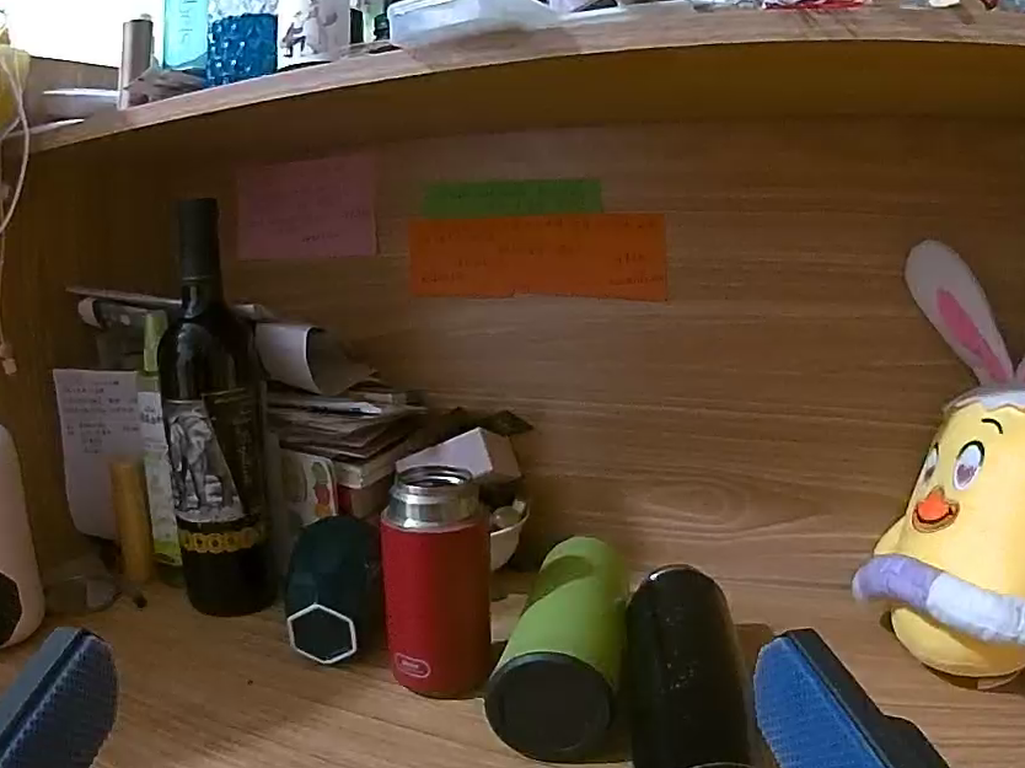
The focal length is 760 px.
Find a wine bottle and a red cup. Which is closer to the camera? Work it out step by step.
Wine bottle: pixel (212, 415), depth ≈ 49.2 cm
Red cup: pixel (430, 527), depth ≈ 40.4 cm
Compare the depths: 40.4 < 49.2
Closer to the camera: red cup
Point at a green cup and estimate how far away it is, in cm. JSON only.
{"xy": [553, 687], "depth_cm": 34.8}
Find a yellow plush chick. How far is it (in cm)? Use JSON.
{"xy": [1003, 510], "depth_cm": 32.7}
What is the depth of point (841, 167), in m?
0.451
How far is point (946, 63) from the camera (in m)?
0.269
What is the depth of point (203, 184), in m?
0.688
